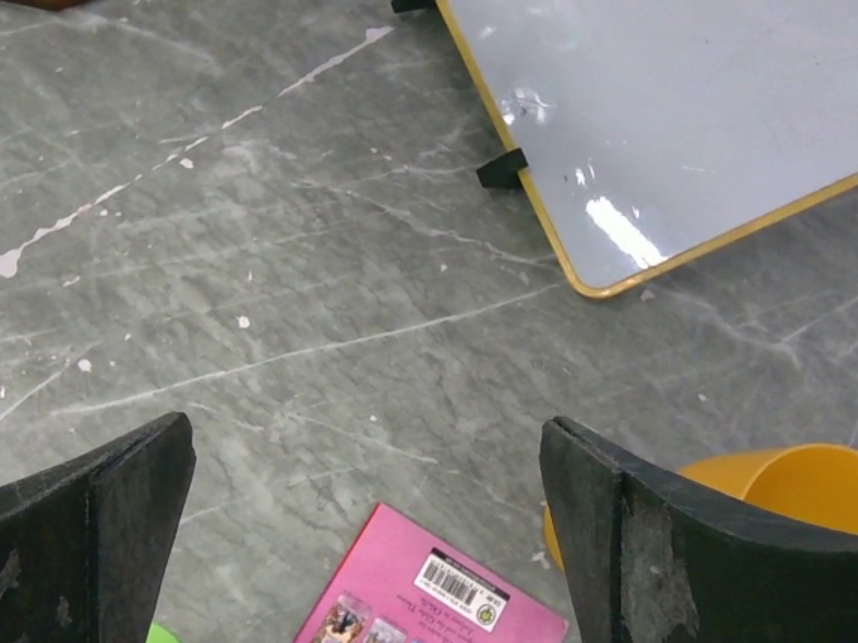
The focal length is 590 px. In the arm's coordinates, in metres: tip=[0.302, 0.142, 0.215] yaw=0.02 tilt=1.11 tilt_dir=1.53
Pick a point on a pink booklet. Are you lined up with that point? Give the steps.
Pink booklet: pixel (416, 633)
Going straight down, the gripper lands at: (343, 459)
Offset right in the picture ≈ 0.041 m
Offset up in the picture ≈ -0.096 m
Picture right, in the arm's axes = (cos(yaw), sin(yaw)) = (cos(0.02), sin(0.02)) = (1.000, 0.020)
Picture up, in the arm's axes = (-sin(yaw), cos(yaw)) = (-0.020, 1.000)
Move = offset right × picture right + offset up × picture up = 0.041 × (1.000, 0.020) + (-0.096) × (-0.020, 1.000) = (0.043, -0.095) m
New position = tip + move = (0.302, 0.142) + (0.043, -0.095) = (0.345, 0.047) m
Distance to move = √(0.043² + (-0.095)²) = 0.104 m
Lined up (within 0.02 m)? 0.104 ≥ 0.02, so no
